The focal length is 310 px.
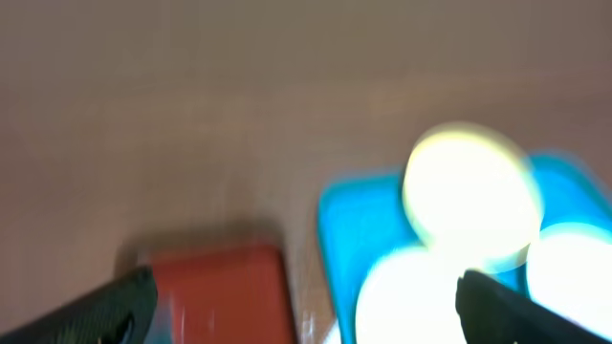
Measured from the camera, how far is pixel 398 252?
40.8 centimetres

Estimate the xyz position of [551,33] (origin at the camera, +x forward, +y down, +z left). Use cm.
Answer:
(58.6, -26.5, -46.5)

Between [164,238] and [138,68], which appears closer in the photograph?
[164,238]

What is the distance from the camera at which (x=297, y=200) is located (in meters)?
0.46

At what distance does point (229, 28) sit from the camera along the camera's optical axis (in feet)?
1.53

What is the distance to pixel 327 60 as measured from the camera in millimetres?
541

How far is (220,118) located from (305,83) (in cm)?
16.8

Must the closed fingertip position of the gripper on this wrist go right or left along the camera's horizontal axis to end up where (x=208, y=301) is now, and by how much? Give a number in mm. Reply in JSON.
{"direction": "left", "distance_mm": 115}

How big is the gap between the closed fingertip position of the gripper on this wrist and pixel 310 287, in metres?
0.31

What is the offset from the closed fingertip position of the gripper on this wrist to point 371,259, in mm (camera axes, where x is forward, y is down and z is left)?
(307, 79, -84)

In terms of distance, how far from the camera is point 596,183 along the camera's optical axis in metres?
0.49

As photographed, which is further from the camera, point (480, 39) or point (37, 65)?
point (480, 39)

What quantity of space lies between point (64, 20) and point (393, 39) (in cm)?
49.4

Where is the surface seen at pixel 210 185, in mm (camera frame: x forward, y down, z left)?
(474, 20, 147)

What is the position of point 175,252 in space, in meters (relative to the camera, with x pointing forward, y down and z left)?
(0.405, 0.105, 0.172)

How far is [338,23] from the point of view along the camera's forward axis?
49.4 cm

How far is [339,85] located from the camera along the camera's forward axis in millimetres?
586

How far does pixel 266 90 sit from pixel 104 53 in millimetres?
253

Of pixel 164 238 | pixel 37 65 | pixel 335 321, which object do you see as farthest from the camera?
pixel 37 65

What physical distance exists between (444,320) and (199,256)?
30.8 centimetres

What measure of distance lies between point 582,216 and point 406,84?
13.99 inches

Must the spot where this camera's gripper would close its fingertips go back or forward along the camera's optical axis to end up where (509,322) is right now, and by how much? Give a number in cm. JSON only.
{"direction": "back", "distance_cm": 2.3}

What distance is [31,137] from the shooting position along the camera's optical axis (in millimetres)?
530

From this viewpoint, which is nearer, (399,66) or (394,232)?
(394,232)

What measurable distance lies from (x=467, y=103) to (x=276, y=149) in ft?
1.27

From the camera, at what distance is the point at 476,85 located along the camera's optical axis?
2.109 ft

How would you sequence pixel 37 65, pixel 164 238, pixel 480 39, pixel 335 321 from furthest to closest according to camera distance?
pixel 480 39, pixel 37 65, pixel 164 238, pixel 335 321
